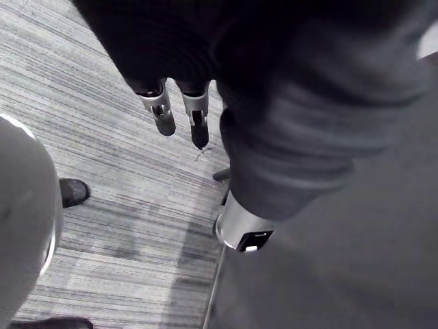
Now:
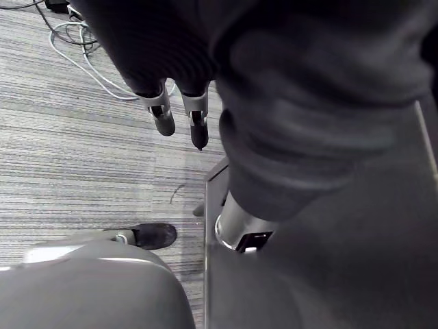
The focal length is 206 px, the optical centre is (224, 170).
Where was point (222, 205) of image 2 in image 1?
hidden
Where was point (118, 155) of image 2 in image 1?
hidden
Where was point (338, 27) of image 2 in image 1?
on the gripper
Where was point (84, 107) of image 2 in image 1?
hidden
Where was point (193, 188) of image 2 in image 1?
[218, 154]
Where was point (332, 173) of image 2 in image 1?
on the gripper
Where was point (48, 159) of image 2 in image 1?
[101, 83]
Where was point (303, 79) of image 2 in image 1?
on the gripper
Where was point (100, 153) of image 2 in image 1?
hidden
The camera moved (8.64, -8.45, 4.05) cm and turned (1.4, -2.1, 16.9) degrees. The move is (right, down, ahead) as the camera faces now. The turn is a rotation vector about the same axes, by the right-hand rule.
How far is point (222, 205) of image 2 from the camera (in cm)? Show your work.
In image 1: hidden, so can't triangulate
Estimated depth: about 30.9 cm
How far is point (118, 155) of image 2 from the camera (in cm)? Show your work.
In image 1: hidden, so can't triangulate
Estimated depth: about 56.3 cm
